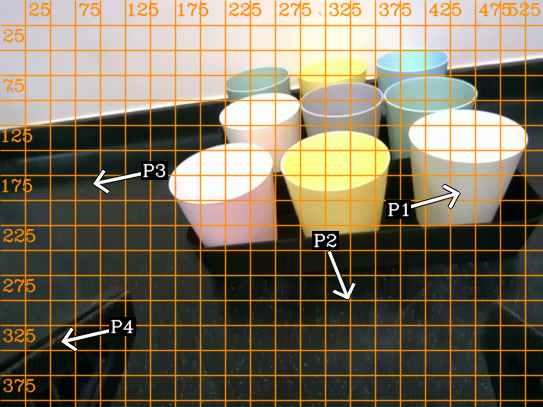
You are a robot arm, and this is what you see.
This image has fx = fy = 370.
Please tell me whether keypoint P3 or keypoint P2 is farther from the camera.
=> Keypoint P3.
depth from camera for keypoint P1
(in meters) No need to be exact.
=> 0.27 meters.
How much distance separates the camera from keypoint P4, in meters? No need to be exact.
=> 0.07 meters.
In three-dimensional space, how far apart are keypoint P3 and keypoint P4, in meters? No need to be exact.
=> 0.45 meters.
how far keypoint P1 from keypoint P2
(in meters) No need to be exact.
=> 0.12 meters.
